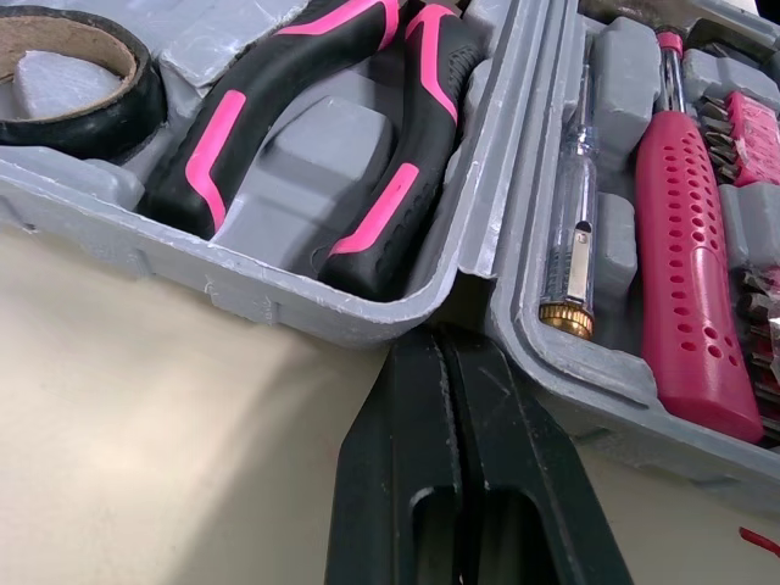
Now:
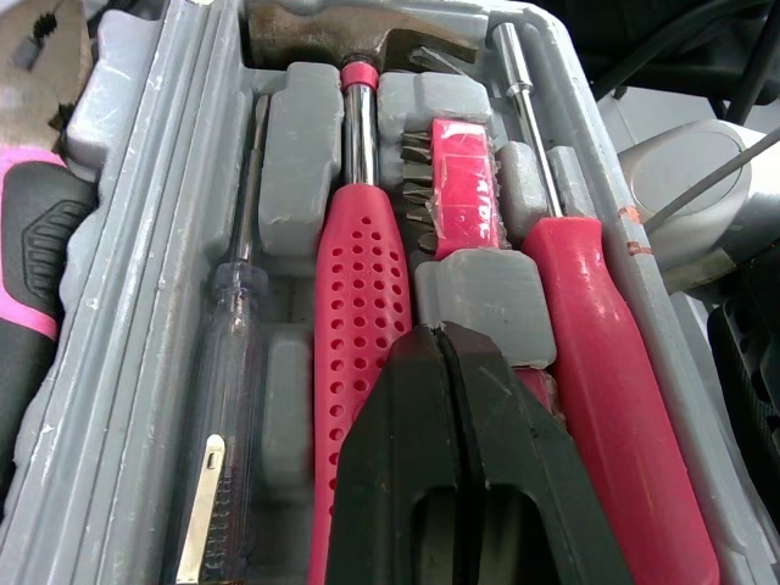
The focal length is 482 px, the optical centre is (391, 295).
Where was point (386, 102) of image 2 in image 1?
[696, 67]
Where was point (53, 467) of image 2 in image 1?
[481, 187]
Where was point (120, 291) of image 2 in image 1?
[518, 103]
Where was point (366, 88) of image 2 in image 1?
[677, 53]
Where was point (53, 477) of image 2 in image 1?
[481, 193]
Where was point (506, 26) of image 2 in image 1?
out of view
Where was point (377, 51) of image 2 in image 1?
[686, 30]
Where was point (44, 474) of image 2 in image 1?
[475, 189]
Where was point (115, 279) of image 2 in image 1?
[514, 95]
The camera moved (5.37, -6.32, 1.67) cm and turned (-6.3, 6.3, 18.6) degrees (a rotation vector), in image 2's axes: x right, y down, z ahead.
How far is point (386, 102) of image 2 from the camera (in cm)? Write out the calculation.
Same point in image 1: (696, 67)
Lens distortion: small
With the camera's turn undone = (696, 67) rotated by (6.3, -6.3, -18.6) degrees = (549, -67)
Shift in y = -67 - 102 = -169 px
Pixels from centre = -67 - 295 = -362 px
Depth = (focal length × move down - pixels from centre × move ahead) / shift = (482 × (-6.32) - (-362) × 1.67) / (-169) = (-3046.24 - (-604.54)) / (-169) = -2441.7 / (-169) = 14.4 cm
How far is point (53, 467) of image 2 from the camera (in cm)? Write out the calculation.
Same point in image 1: (481, 187)
Lens distortion: small
With the camera's turn undone = (481, 187) rotated by (6.3, -6.3, -18.6) degrees = (382, 117)
Shift in y = 117 - 467 = -350 px
Pixels from centre = 117 - 295 = -178 px
Depth = (focal length × move down - pixels from centre × move ahead) / shift = (482 × (-6.32) - (-178) × 1.67) / (-350) = (-3046.24 - (-297.26)) / (-350) = -2748.98 / (-350) = 7.9 cm
